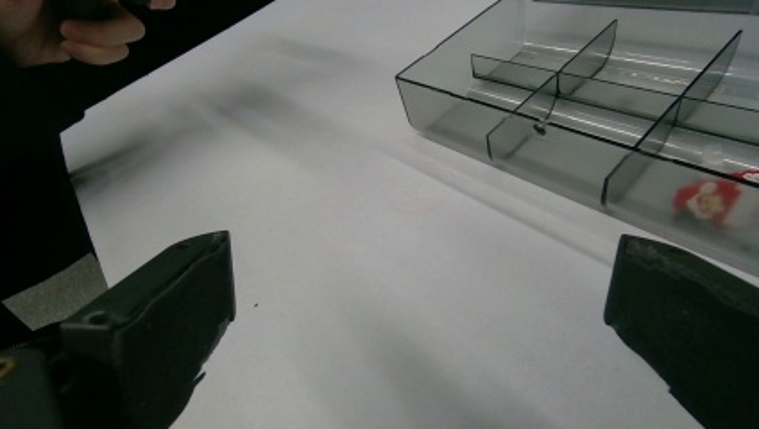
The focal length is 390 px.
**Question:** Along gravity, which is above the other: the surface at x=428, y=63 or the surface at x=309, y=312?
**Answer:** surface at x=428, y=63

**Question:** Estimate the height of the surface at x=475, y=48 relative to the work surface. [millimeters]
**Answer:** 24

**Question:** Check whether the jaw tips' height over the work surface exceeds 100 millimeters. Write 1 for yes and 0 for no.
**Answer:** 0

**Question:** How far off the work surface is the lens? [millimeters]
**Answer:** 155

